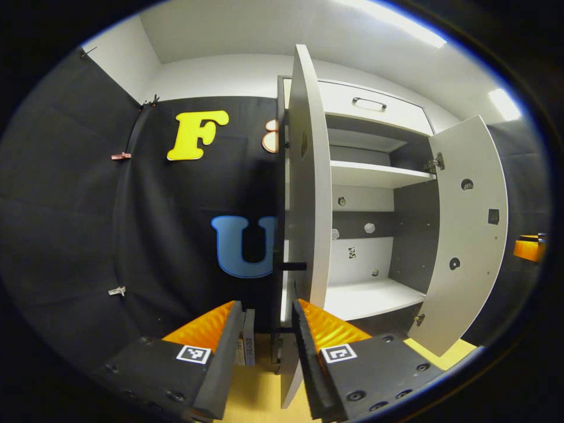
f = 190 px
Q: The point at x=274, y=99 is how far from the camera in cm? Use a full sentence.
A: Relative to the camera, the point at x=274, y=99 sits at a depth of 79.9 cm.
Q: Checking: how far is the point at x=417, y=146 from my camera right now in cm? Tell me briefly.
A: The point at x=417, y=146 sits 48.3 cm from the camera.
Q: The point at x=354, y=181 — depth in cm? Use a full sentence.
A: In camera coordinates, the point at x=354, y=181 has a depth of 59.2 cm.
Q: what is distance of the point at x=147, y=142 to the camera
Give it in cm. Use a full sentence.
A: The z-distance from the camera to the point at x=147, y=142 is 64.0 cm.
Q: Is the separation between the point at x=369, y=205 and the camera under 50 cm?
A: No.
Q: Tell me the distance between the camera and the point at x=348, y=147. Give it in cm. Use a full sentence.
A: The distance between the lens and the point at x=348, y=147 is 66.8 cm.
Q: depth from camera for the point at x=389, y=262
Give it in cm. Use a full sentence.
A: The point at x=389, y=262 lies at roughly 69.4 cm from the camera.
